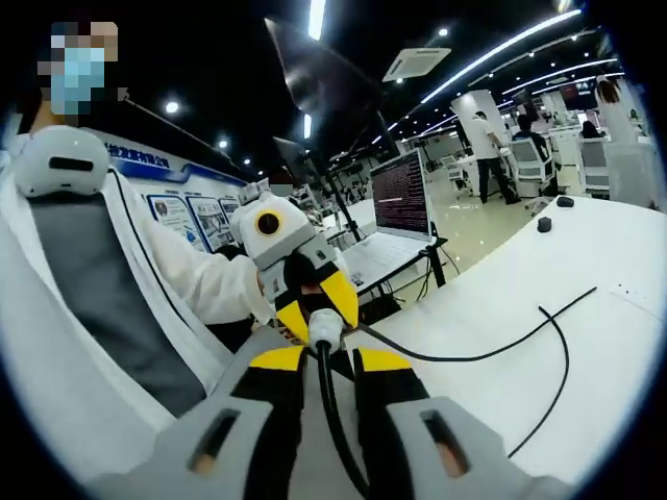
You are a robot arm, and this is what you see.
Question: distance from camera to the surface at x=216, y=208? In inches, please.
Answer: 112.7 in from the camera.

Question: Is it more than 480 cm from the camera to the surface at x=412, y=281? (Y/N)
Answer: N

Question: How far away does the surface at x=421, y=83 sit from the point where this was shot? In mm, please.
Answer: Roughly 3397 mm.

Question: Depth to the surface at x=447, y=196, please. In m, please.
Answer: I'd say 4.487 m.

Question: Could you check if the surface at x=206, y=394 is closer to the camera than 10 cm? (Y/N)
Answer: N

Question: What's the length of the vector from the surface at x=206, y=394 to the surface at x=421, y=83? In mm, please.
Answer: It's about 5358 mm.

